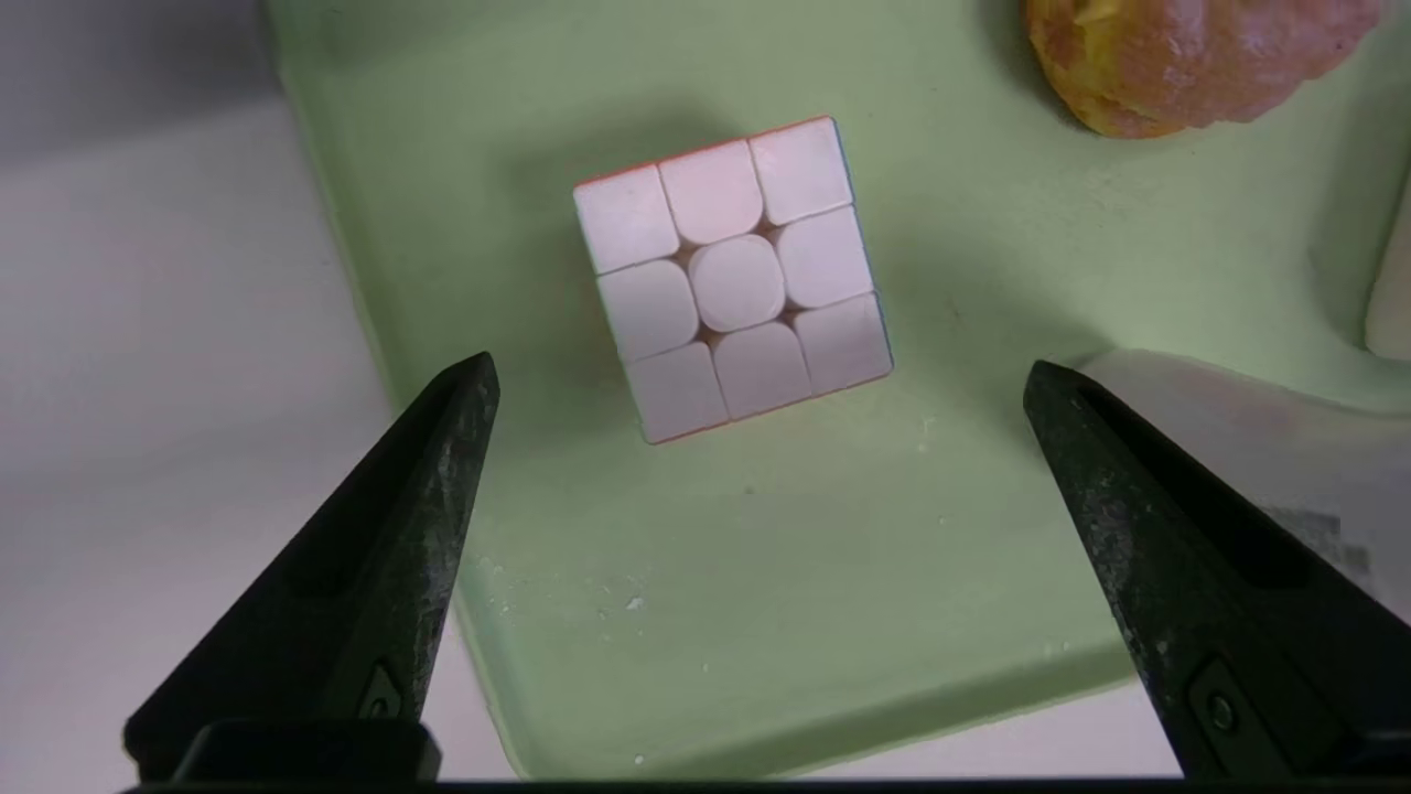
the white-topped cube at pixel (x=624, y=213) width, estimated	0.7 in
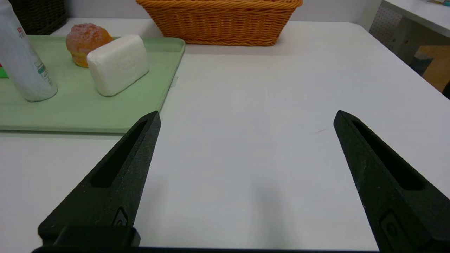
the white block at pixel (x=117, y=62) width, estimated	3.4 in
